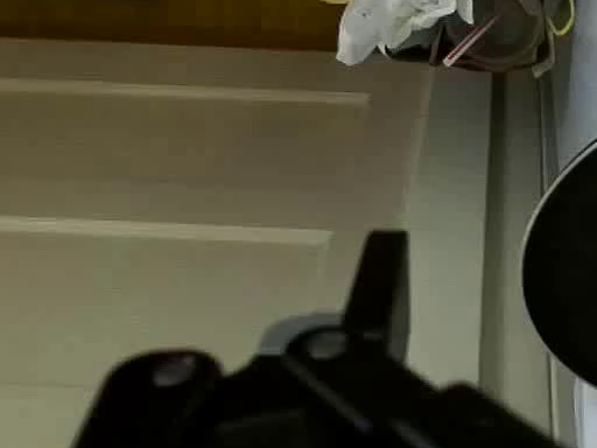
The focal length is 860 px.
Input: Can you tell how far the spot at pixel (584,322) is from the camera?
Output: 56.1 cm
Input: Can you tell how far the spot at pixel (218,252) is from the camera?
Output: 119.9 cm
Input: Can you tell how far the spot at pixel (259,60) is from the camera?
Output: 164.4 cm
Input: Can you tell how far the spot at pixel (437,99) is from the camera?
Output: 112.7 cm
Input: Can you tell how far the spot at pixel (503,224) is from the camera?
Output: 91.3 cm
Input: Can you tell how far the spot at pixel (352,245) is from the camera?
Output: 119.1 cm
